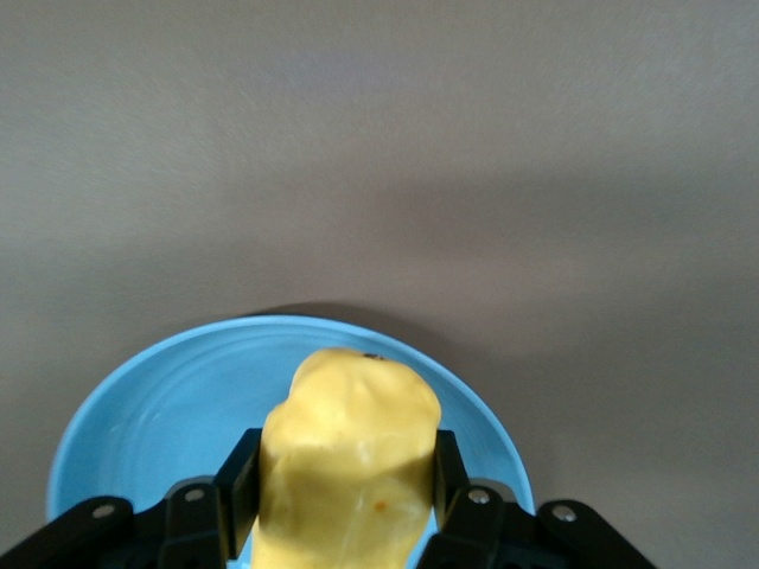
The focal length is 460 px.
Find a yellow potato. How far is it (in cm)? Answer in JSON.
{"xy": [349, 443], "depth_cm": 13.1}
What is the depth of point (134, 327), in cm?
19.2
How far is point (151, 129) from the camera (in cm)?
17.3
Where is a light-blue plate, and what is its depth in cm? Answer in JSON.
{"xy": [164, 420], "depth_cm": 19.0}
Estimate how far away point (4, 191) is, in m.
0.180
